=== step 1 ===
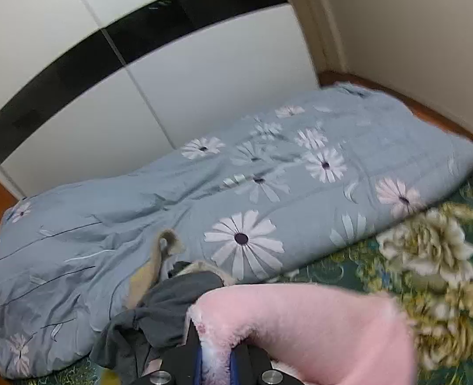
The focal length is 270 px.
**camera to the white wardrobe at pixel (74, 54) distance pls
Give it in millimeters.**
1193 millimetres

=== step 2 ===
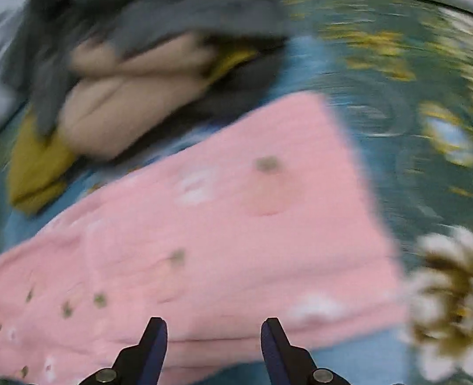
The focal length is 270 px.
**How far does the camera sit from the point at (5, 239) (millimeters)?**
334 millimetres

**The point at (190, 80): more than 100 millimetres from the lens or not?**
yep

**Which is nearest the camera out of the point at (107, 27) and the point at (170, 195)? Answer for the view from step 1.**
the point at (170, 195)

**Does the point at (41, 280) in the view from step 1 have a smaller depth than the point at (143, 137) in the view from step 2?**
nope

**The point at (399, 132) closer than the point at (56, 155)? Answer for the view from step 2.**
yep

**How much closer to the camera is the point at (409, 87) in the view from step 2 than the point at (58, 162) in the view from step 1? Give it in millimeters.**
1088 millimetres

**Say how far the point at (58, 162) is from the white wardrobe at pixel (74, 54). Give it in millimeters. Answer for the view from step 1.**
661 millimetres

